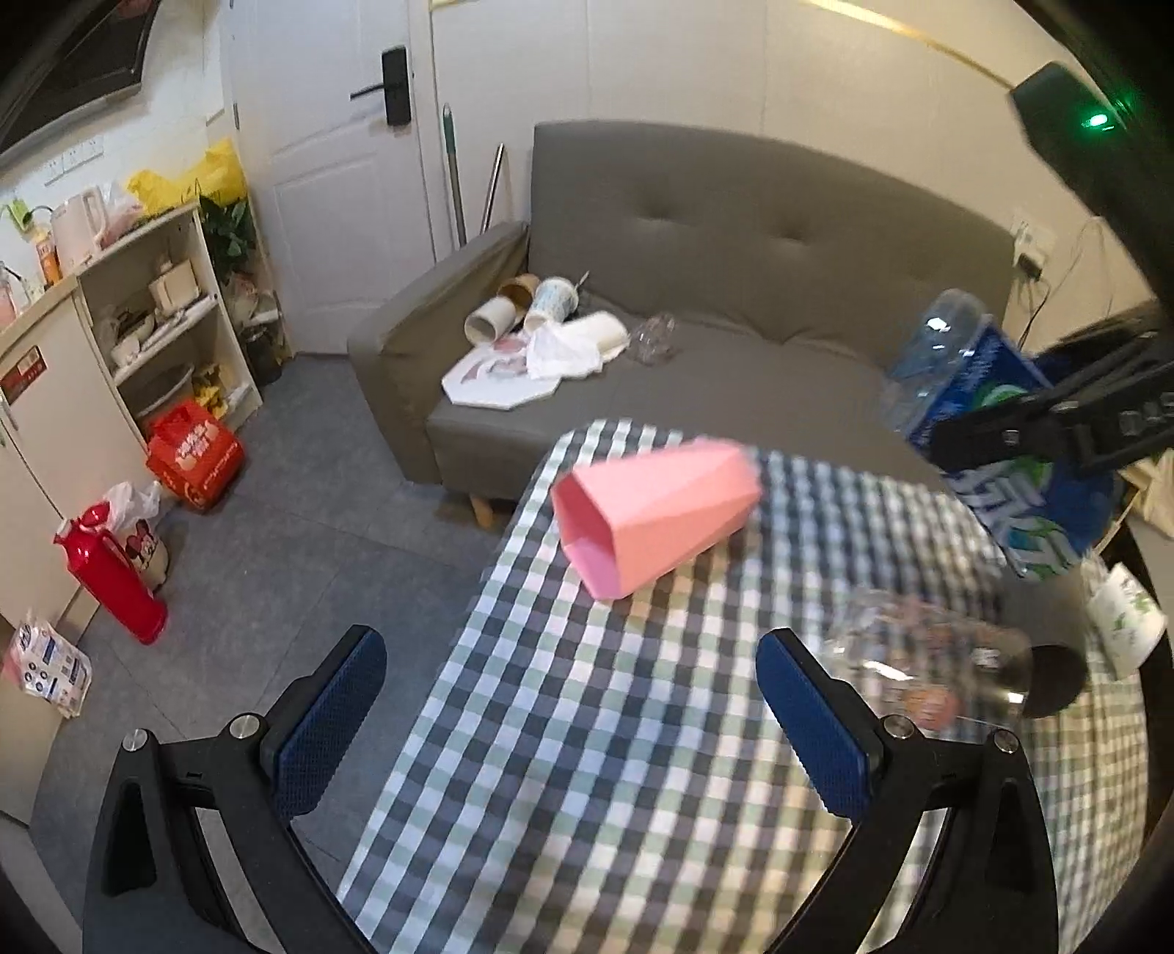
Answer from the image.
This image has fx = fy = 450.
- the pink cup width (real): 56 mm
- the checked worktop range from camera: 166 mm
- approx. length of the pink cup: 108 mm
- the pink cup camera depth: 191 mm
